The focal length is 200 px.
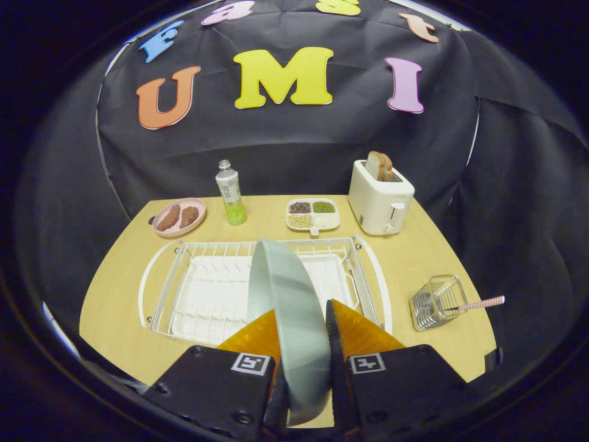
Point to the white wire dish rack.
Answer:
(184,289)

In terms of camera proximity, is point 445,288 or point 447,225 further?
point 447,225

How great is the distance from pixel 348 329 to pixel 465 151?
1076mm

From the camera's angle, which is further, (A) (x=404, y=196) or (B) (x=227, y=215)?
(B) (x=227, y=215)

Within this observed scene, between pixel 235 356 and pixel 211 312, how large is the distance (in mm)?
334

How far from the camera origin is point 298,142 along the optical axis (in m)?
0.671

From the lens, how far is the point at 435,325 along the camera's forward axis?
0.249 m

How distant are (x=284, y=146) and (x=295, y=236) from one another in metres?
0.389

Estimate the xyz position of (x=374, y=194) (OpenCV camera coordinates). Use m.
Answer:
(0.197, -0.078, 0.458)

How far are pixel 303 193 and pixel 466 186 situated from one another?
0.812 meters

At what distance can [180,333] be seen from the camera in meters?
0.277

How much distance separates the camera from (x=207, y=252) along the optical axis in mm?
474

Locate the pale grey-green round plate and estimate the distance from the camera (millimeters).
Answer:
(289, 307), 95 millimeters

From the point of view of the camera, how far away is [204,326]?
0.982ft

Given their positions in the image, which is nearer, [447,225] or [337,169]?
[337,169]

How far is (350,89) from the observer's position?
531 mm

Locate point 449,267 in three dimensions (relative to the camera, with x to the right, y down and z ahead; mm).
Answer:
(414, 141, 397)

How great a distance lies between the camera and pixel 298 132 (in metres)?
0.645

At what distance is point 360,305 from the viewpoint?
34.3cm
